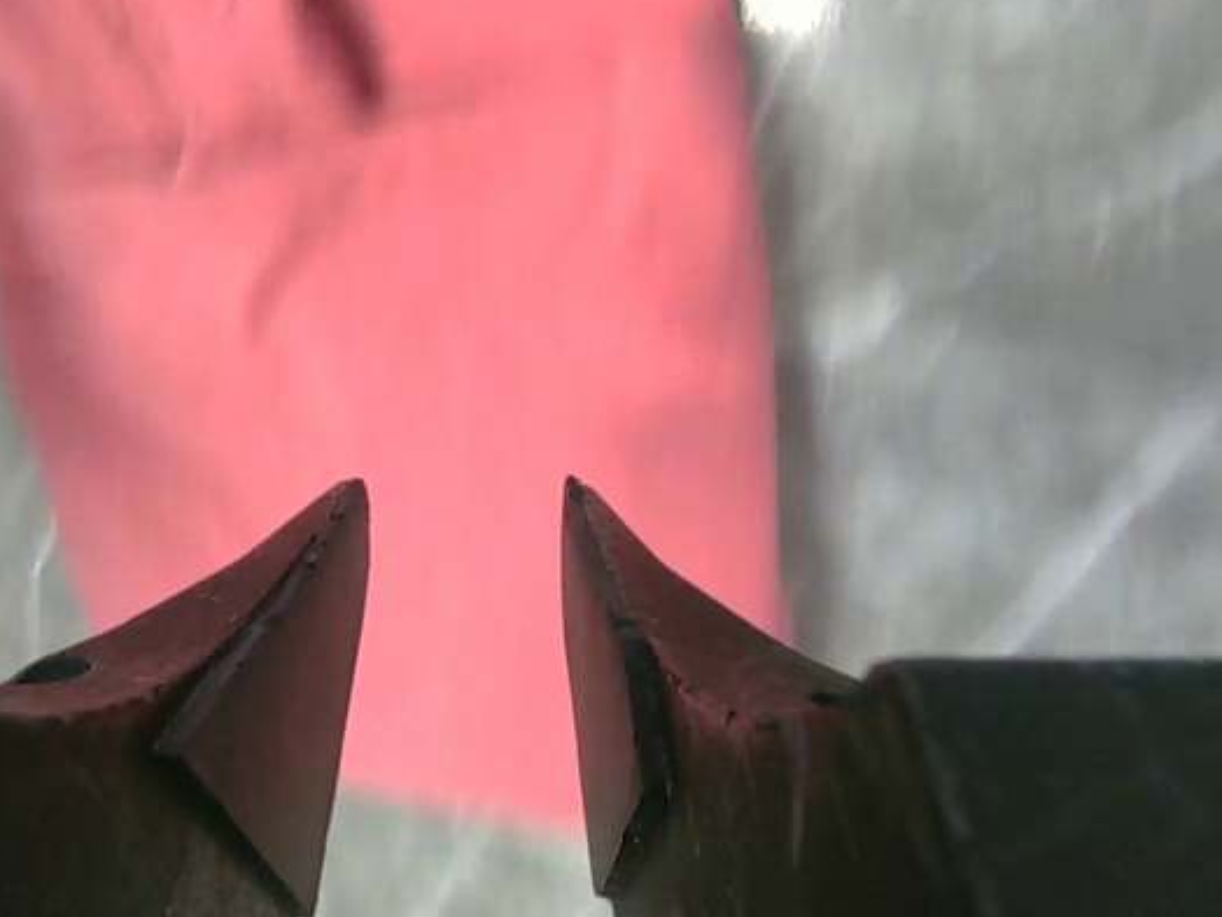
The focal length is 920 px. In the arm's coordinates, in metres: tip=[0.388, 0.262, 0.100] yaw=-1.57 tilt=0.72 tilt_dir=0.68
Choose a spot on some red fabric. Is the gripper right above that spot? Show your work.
Red fabric: pixel (364, 178)
Where the gripper would land: (645, 366)
Gap right in the image ≈ -0.076 m
Gap up in the image ≈ 0.040 m
Image right, in the arm's axes = (cos(yaw), sin(yaw)) = (cos(-1.57), sin(-1.57)) = (0.001, -1.000)
Image up, in the arm's axes = (-sin(yaw), cos(yaw)) = (1.000, 0.001)
Move = gap right × image right + gap up × image up = -0.076 × (0.001, -1.000) + 0.040 × (1.000, 0.001) = (0.040, 0.076) m
Target = tip + move = (0.388, 0.262) + (0.040, 0.076) = (0.428, 0.338) m
Distance to move = √(0.040² + 0.076²) = 0.086 m
Lined up (within 0.02 m)? 0.086 ≥ 0.02, so no
